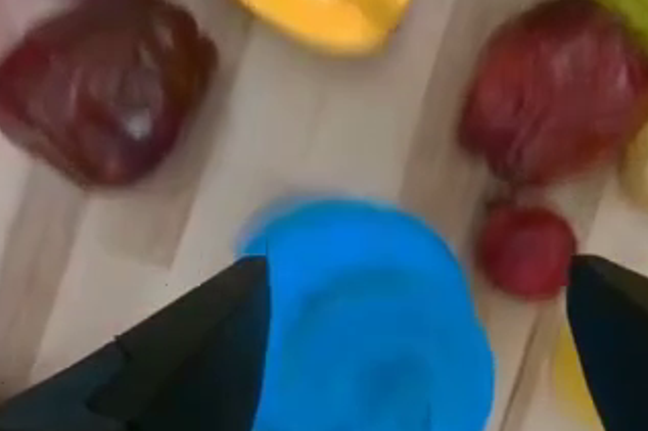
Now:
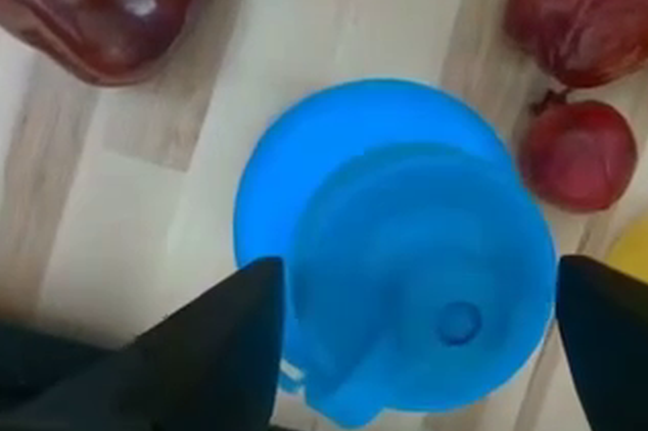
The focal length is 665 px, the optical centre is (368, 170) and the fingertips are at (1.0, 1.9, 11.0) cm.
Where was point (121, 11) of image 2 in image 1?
[121, 131]
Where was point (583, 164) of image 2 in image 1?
[531, 260]
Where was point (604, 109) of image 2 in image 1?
[547, 213]
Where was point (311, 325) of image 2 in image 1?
[293, 414]
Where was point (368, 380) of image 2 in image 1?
out of view
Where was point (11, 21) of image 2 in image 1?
[18, 137]
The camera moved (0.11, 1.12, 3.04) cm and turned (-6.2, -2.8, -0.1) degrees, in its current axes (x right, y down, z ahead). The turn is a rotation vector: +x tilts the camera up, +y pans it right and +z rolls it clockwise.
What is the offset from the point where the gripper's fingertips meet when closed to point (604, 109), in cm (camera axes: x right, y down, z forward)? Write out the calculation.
Match in image 1: (547, 213)
Lens distortion: small
Without the rotation = (547, 213) rotated by (6.2, 2.8, 0.1) degrees = (582, 141)
Parallax in y = 141 - 109 = 32 px
Pixels from centre = 141 - 170 = -29 px
Depth = (focal length * move down - pixels from centre * move ahead) / parallax = (665 * 1.12 - (-29) * 3.04) / 32 = (744.8 - (-88.16)) / 32 = 832.96 / 32 = 26.0 cm
Right of the camera = (x - centre x) * depth / focal length = (604 - 368) * 26.0 / 665 = 9.2 cm
Down from the camera = (y - centre y) * depth / focal length = (109 - 170) * 26.0 / 665 = -2.4 cm
From the fingertips = (right, down, depth) - fingertips = (9.2, -2.4, 26.0) - (1.0, 1.9, 11.0) = (8.2, -4.3, 15.0) cm
Between the fingers? no
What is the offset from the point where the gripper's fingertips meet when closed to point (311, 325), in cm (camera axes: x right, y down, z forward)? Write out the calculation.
Match in image 1: (293, 414)
Lens distortion: small, but the parallax is too slight for a reliable depth
Estimated depth: about 10.4 cm
Right of the camera = (x - centre x) * depth / focal length = (311 - 368) * 10.4 / 665 = -0.9 cm
Down from the camera = (y - centre y) * depth / focal length = (325 - 170) * 10.4 / 665 = 2.4 cm
From the fingertips = (right, down, depth) - fingertips = (-0.9, 2.4, 10.4) - (1.0, 1.9, 11.0) = (-1.9, 0.5, -0.6) cm
Between the fingers? yes
